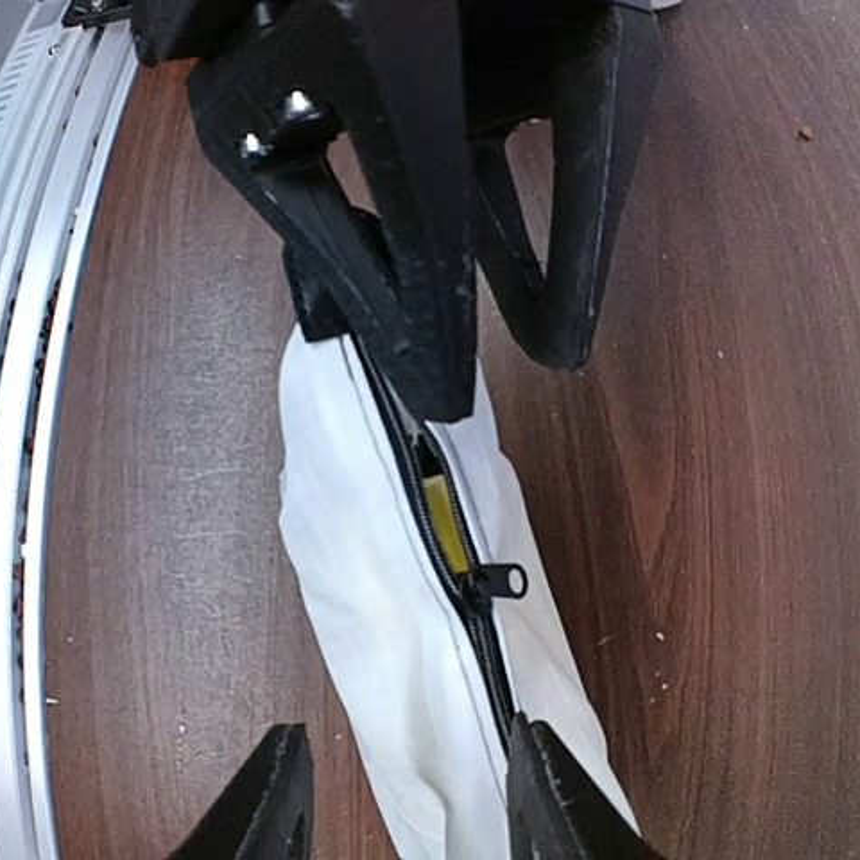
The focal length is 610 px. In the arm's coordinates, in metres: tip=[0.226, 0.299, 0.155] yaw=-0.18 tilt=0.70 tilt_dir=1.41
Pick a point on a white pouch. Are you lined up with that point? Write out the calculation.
White pouch: at (436, 658)
Going straight down, the gripper lands at: (411, 716)
Offset right in the image ≈ 0.005 m
Offset up in the image ≈ 0.014 m
Image right, in the arm's axes = (cos(yaw), sin(yaw)) = (cos(-0.18), sin(-0.18)) = (0.984, -0.179)
Image up, in the arm's axes = (-sin(yaw), cos(yaw)) = (0.179, 0.984)
Move = offset right × image right + offset up × image up = 0.005 × (0.984, -0.179) + 0.014 × (0.179, 0.984) = (0.007, 0.013) m
Goal = tip + move = (0.226, 0.299) + (0.007, 0.013) = (0.233, 0.312) m
Length of the move = √(0.007² + 0.013²) = 0.015 m
Lined up (within 0.02 m)? 0.015 < 0.02, so yes
